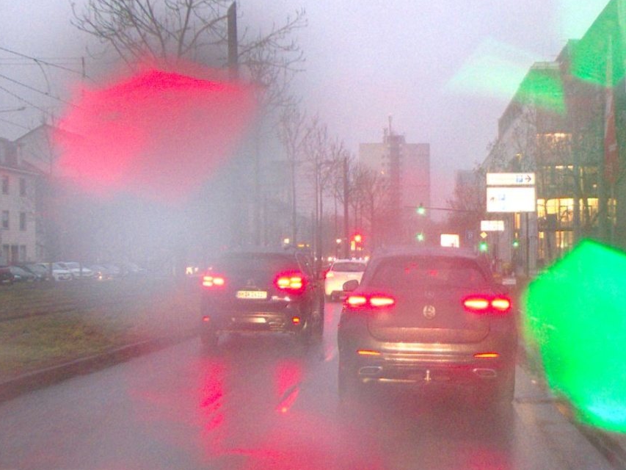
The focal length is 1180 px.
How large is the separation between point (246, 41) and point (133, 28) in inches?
116

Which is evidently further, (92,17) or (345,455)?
(92,17)

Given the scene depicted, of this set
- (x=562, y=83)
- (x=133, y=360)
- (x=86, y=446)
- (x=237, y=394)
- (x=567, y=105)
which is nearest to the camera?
(x=86, y=446)

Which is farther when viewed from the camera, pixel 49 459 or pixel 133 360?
pixel 133 360

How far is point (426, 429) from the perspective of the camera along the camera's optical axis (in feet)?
37.2

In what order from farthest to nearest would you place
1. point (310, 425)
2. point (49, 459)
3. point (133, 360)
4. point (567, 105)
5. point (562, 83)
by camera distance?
1. point (562, 83)
2. point (567, 105)
3. point (133, 360)
4. point (310, 425)
5. point (49, 459)

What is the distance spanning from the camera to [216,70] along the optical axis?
96.7 feet

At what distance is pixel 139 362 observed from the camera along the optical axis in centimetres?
1769

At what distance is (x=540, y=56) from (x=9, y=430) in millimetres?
40132

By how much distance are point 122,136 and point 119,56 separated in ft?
135

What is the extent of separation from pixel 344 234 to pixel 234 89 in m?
24.2

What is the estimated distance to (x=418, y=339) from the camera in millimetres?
11468

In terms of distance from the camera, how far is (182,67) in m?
29.5

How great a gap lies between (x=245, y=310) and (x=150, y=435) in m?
9.29

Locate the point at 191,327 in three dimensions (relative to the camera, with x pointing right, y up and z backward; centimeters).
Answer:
(-231, -171, -2324)

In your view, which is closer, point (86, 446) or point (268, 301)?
point (86, 446)

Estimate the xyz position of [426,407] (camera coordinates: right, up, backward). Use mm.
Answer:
(1091, -1589, -11356)

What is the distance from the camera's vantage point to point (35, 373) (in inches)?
562

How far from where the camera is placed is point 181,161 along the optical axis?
29176 millimetres

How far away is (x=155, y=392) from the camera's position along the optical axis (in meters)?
13.4

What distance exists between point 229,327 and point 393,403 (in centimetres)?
827

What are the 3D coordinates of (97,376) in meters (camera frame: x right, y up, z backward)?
(-2.72, -1.71, -15.50)

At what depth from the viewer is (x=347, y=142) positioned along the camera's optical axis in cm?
4903
